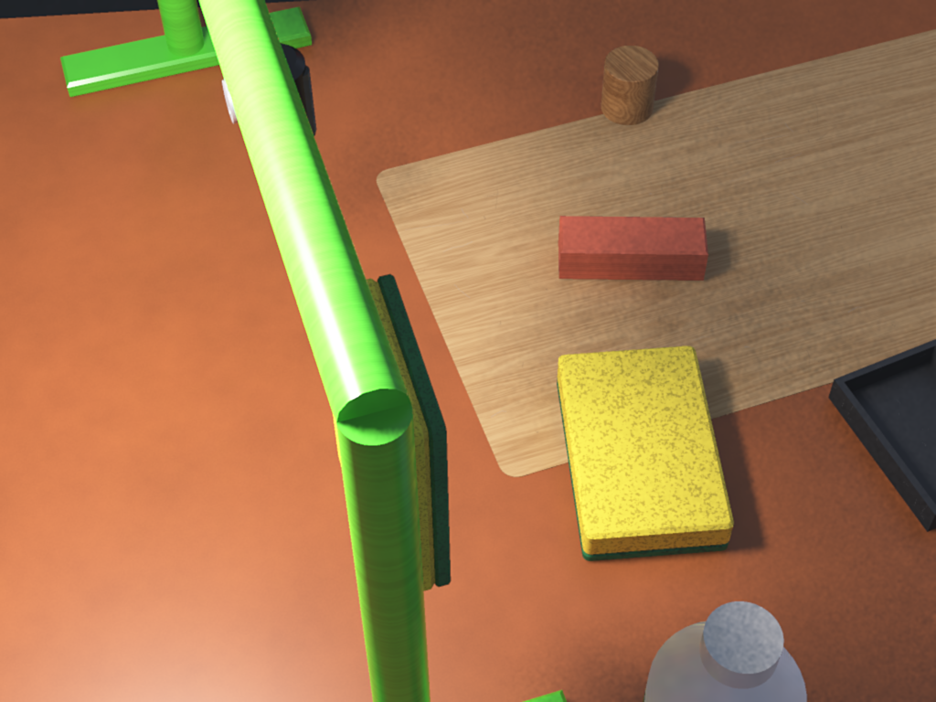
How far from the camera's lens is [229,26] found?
0.559 m

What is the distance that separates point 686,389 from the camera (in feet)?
2.628

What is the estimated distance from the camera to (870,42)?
1.003m

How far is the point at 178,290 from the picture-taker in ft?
2.879

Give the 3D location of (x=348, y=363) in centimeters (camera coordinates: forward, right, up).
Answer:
(46.4, -3.7, -0.4)

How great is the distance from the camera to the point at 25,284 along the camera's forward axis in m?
0.881

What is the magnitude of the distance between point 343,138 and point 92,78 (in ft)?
0.550

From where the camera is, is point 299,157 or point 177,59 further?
point 177,59

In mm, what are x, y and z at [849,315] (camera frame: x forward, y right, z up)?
(862, 217, 20)

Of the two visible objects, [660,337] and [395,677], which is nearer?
[395,677]

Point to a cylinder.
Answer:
(629, 85)

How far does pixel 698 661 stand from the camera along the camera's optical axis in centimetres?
58.5

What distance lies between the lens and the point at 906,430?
0.811 m

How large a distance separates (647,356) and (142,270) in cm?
30.0

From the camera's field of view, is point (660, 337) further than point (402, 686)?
Yes

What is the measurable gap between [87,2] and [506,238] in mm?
1446

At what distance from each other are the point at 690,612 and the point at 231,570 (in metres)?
0.231

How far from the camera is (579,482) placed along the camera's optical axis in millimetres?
767

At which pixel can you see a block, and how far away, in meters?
(632, 248), 0.860 meters
